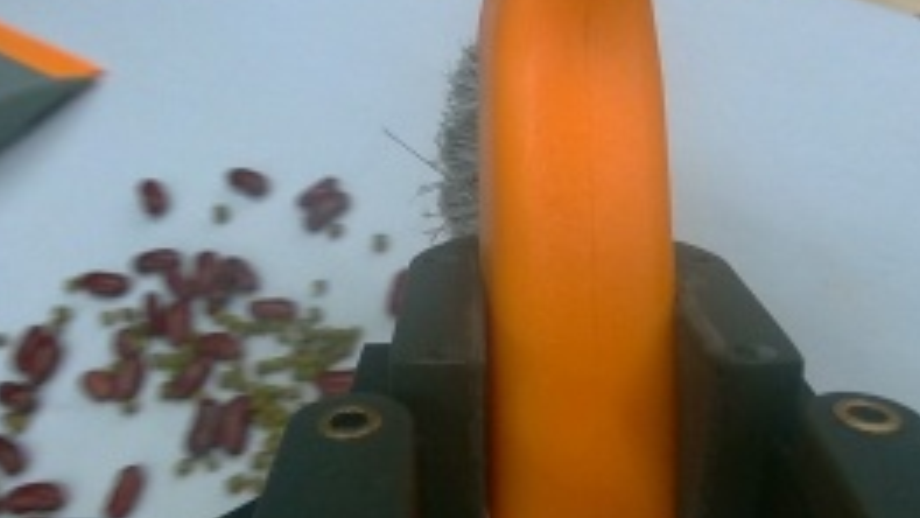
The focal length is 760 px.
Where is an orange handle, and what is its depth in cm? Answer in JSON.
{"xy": [575, 215], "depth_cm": 7.3}
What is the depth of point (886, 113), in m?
0.266
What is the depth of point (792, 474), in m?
0.073
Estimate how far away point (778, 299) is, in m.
0.229
